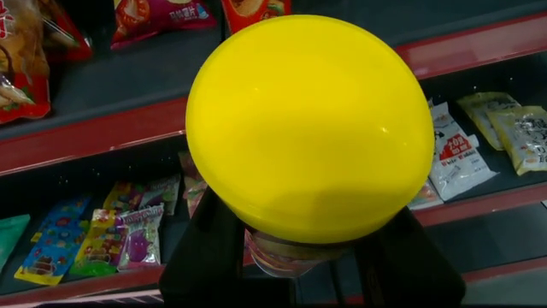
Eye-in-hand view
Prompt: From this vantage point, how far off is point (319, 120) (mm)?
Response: About 71 mm.

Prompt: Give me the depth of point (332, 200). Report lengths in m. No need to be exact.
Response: About 0.07 m.

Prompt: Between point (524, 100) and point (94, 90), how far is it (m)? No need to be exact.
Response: About 0.93 m.

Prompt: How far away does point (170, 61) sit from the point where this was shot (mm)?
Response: About 349 mm.

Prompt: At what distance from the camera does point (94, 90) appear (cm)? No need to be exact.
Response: About 33 cm.

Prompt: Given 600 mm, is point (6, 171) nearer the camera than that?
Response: Yes.

